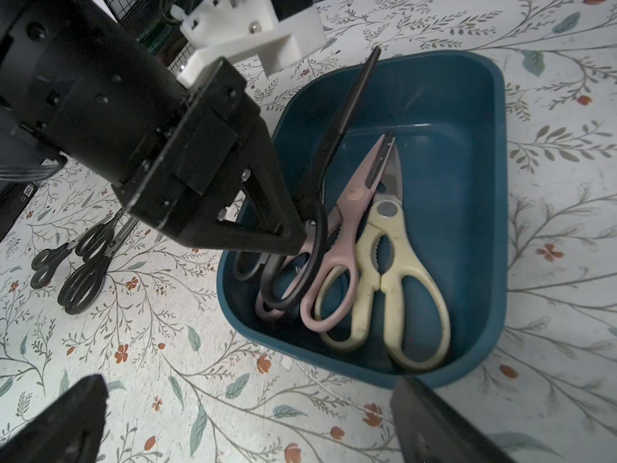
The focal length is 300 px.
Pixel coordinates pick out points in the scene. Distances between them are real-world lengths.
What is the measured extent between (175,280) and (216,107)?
24.9 cm

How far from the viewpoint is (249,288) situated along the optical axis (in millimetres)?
243

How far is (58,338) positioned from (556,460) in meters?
0.437

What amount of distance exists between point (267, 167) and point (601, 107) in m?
0.284

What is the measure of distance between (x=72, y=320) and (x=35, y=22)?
352 mm

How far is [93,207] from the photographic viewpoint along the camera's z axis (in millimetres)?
431

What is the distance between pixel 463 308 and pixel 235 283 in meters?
0.154

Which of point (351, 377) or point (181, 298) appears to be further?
point (181, 298)

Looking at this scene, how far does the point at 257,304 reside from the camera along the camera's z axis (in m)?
0.242

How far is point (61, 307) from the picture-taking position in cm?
33.9

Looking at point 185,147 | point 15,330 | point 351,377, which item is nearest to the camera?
point 185,147

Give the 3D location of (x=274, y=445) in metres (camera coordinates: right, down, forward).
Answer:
(-0.025, 0.138, 0.214)

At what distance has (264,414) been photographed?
0.225 metres

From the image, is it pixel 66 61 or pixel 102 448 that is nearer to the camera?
pixel 66 61

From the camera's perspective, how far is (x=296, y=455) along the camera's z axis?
209 mm

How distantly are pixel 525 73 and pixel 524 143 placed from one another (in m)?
0.083

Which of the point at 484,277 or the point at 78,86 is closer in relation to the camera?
the point at 78,86

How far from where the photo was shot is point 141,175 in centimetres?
11.0

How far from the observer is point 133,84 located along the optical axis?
10.5 cm

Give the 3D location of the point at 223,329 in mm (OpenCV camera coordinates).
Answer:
(-78, 83, 268)

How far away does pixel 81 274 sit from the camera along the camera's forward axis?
343 mm

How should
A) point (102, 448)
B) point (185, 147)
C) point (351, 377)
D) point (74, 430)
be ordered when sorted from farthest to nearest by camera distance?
point (102, 448) > point (351, 377) > point (185, 147) > point (74, 430)

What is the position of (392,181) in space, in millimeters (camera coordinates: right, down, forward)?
(71, -42, 286)
